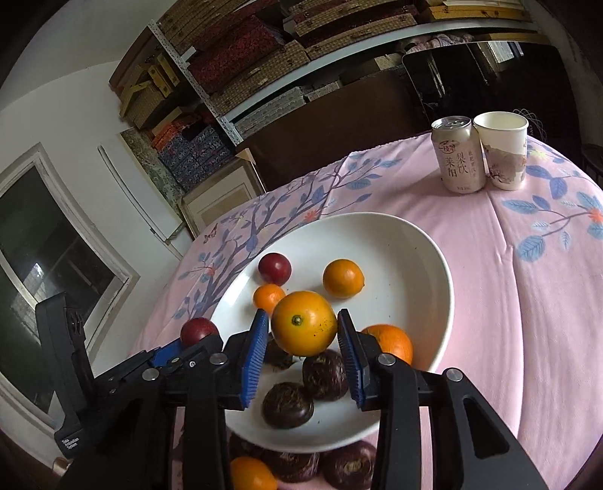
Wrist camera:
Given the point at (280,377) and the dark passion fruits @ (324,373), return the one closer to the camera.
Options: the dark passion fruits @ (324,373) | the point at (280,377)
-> the dark passion fruits @ (324,373)
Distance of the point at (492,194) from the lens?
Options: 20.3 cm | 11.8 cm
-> 20.3 cm
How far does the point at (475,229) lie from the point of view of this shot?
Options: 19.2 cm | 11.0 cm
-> 19.2 cm
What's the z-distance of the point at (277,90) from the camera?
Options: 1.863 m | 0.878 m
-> 0.878 m
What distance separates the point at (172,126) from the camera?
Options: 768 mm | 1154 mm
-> 1154 mm
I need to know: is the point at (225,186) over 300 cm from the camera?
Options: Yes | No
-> No
